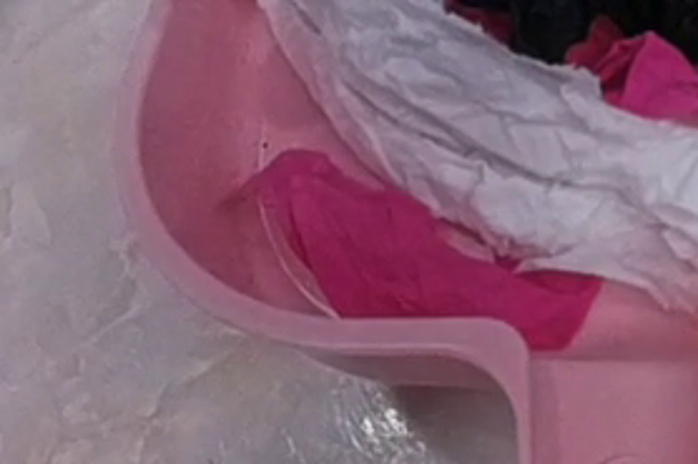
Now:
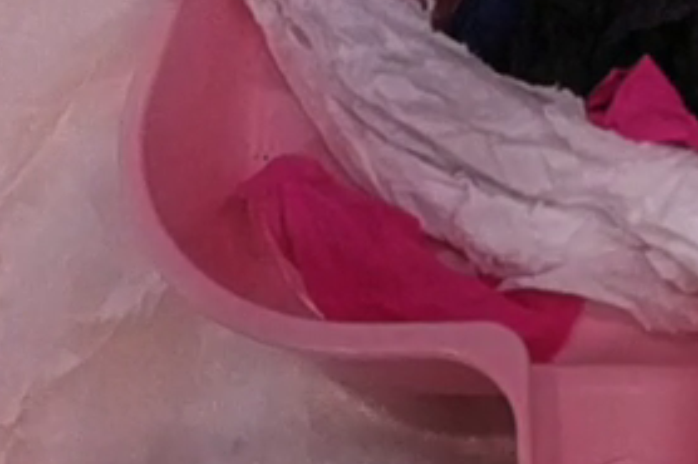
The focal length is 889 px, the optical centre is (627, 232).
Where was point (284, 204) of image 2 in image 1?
moved
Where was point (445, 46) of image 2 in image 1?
moved
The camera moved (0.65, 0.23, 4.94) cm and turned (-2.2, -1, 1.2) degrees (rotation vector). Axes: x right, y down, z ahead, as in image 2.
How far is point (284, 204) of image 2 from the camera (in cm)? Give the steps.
Same point in image 1: it moved, so can't triangulate
Depth ≈ 11.8 cm
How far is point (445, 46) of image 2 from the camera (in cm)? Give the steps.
Same point in image 1: it moved, so can't triangulate
Depth ≈ 11.3 cm
